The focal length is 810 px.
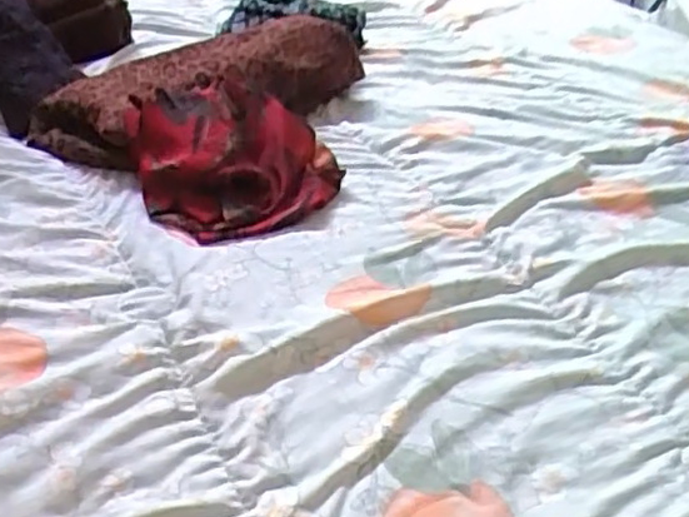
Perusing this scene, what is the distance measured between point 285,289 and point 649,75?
847 millimetres

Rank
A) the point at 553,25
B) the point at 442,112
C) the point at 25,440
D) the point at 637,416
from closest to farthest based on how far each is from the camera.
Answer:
the point at 25,440
the point at 637,416
the point at 442,112
the point at 553,25

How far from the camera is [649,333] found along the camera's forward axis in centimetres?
85.4

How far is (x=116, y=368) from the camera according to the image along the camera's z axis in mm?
754

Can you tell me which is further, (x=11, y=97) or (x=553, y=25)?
(x=553, y=25)

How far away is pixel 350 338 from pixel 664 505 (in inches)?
12.32

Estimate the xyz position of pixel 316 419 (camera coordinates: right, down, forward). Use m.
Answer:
(-0.025, 0.145, 0.735)

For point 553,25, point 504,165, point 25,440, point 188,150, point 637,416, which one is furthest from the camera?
point 553,25

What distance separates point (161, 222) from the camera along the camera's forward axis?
93.3 centimetres

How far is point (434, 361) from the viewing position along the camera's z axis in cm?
79.9

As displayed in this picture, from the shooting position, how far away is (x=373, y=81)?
4.255 ft

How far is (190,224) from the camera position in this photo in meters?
0.930

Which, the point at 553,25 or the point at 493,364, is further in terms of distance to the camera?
the point at 553,25

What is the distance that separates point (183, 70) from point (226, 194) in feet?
1.012

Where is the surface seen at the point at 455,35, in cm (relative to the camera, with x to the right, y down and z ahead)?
(20.5, -41.1, 147.3)

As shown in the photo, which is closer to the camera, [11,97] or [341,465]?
[341,465]

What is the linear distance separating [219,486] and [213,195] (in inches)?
15.90

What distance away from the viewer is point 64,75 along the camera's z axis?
1190 mm

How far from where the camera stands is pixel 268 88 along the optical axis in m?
1.145

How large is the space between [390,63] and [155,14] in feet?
1.543

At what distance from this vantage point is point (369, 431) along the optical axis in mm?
722

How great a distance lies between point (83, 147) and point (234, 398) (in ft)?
1.524

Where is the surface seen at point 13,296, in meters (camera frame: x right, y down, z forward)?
(-0.330, 0.037, 0.798)
